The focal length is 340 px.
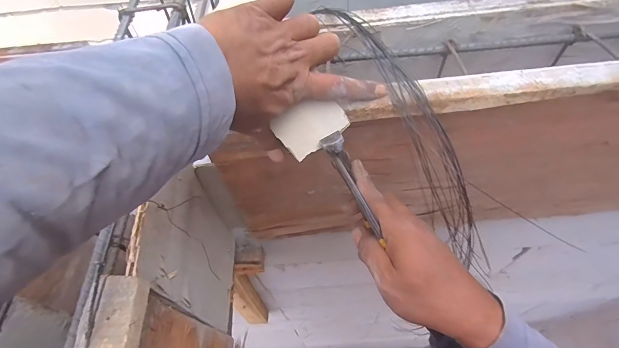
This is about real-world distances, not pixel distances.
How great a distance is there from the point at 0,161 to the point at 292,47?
0.694 ft

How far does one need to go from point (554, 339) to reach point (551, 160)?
168.1 centimetres

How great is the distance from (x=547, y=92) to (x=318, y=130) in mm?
214

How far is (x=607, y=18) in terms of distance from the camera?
1.328ft

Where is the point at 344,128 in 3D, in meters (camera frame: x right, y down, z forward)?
(0.032, -0.043, 0.312)

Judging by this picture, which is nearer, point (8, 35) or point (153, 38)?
point (153, 38)

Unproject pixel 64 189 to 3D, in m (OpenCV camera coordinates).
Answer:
(-0.092, 0.006, 0.126)

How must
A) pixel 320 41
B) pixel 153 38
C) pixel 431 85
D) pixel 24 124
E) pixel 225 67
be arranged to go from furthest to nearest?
1. pixel 431 85
2. pixel 320 41
3. pixel 225 67
4. pixel 153 38
5. pixel 24 124

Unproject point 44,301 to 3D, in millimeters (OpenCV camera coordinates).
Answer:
(-256, 124, 326)

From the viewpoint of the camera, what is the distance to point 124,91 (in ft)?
0.489

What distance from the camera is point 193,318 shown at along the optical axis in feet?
1.219

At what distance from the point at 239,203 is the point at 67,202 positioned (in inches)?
13.88

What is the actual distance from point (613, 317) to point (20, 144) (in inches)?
71.54

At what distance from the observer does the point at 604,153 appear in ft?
1.403

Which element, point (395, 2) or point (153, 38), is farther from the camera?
point (395, 2)

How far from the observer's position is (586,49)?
0.430 meters

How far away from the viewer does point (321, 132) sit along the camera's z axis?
0.308 meters

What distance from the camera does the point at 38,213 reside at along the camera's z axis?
11.9 centimetres

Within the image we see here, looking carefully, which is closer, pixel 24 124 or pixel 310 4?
pixel 24 124

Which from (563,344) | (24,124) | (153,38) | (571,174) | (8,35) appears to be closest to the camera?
(24,124)

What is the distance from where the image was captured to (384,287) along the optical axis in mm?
281

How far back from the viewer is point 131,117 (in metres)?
0.150

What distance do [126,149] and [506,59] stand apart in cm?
49.0
